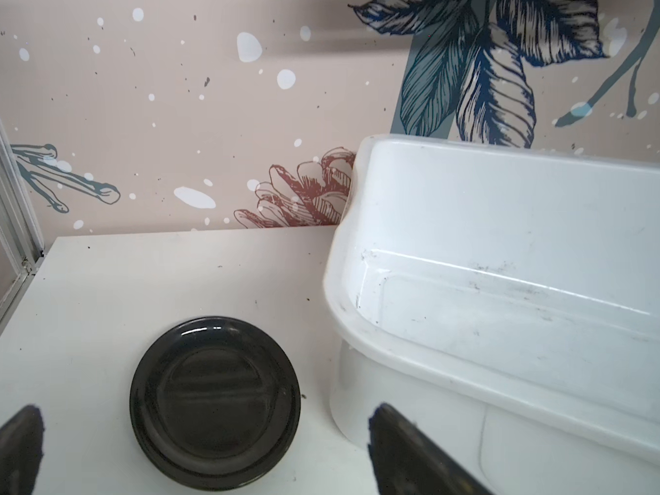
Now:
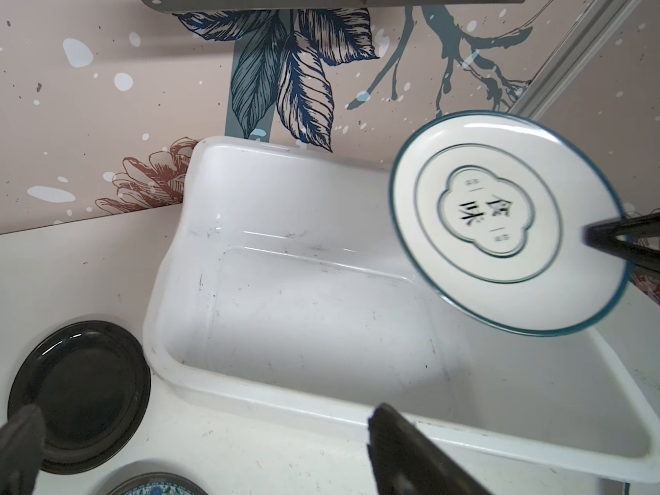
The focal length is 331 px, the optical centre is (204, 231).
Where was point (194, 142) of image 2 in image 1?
[349, 153]
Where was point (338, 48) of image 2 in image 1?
[547, 44]
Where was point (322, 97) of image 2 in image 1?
[520, 107]
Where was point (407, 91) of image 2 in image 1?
[653, 105]
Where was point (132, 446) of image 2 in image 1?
[272, 482]
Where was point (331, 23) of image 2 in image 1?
[541, 12]
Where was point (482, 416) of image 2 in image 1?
out of view
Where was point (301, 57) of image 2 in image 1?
[495, 55]
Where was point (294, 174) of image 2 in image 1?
[504, 178]
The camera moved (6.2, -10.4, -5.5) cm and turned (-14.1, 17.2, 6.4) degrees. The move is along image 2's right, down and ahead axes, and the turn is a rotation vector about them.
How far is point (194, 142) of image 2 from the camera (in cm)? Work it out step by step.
Match in image 1: (349, 153)
Lens distortion: small
Corrected for the turn = (349, 153) rotated by (14.1, -17.2, -6.4) degrees = (235, 59)
Shift in y = 59 − 142 = -83 px
Pixels from centre = 59 − 231 = -172 px
Depth = (focal length × move down − pixels from centre × move ahead) ÷ shift = (331 × (-10.4) − (-172) × (-5.5)) ÷ (-83) = (-3442.4 − 946) ÷ (-83) = -4388.4 ÷ (-83) = 52.9 cm
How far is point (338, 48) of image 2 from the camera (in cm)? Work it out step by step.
Match in image 1: (547, 44)
Lens distortion: small, but non-square pixels can throw off triangulation
Depth ≈ 49.4 cm
